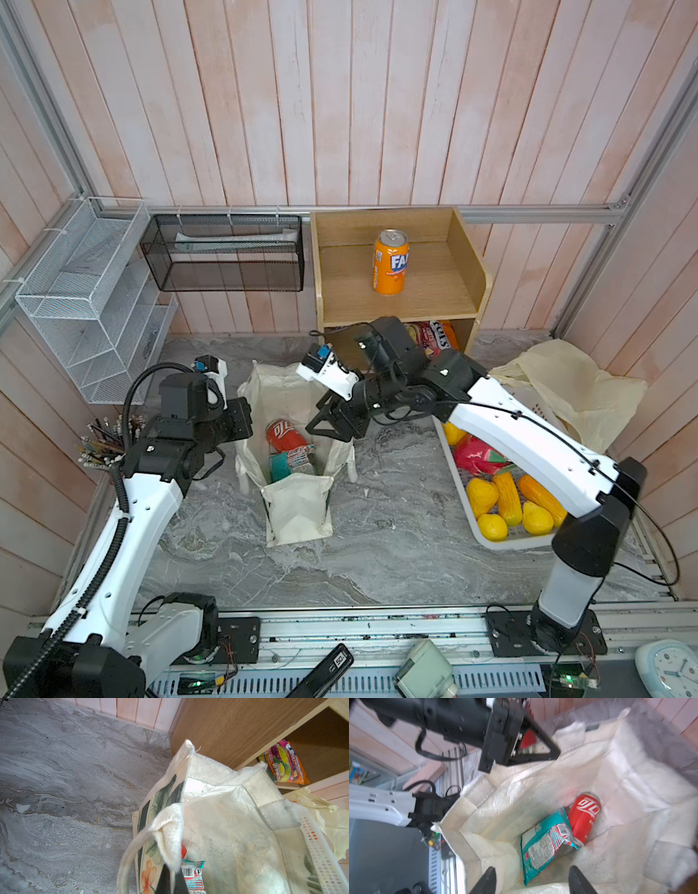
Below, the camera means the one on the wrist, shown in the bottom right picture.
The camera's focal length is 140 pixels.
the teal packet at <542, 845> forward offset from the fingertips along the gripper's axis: 6.3 inches.
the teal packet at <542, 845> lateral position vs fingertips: Right: 1.0 inches.
